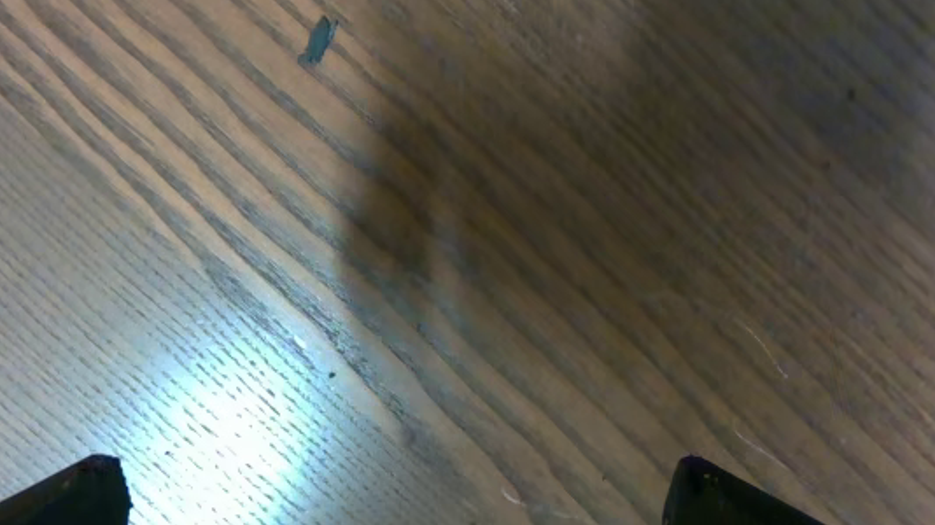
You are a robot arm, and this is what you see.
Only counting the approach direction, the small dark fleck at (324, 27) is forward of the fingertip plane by 4 in.
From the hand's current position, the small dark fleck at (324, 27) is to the left.
